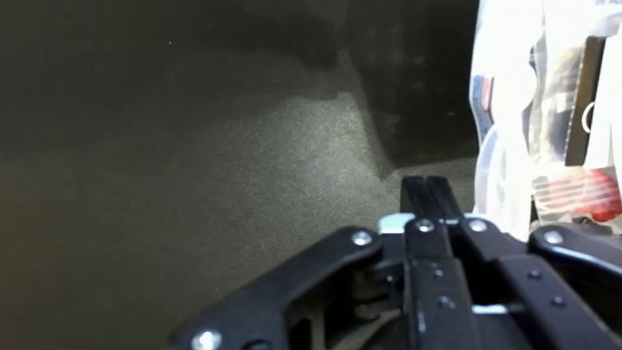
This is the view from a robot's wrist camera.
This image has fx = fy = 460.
From the camera, how far is point (x=319, y=309), in cm? Number only.
Answer:
10.5
What's the z-distance of point (x=513, y=270) from the camera, in cm? Number only.
Answer:
9.7
depth of point (x=348, y=335)
In cm, please. Number only.
Answer:
11.8
the camera and point (x=371, y=265) more than 30 centimeters apart? (yes/no)
Answer:
no
depth of point (x=250, y=20)
In cm, please. Number only.
Answer:
28.1
Work out how far point (x=250, y=20) is from point (x=513, y=270). In cm, please. Number only.
Answer:
23.0
depth of point (x=204, y=72)
In cm, please. Number only.
Answer:
28.8
What's the straight distance from point (x=348, y=335) over to point (x=204, y=72), in cm? Number only.
Answer:
21.3
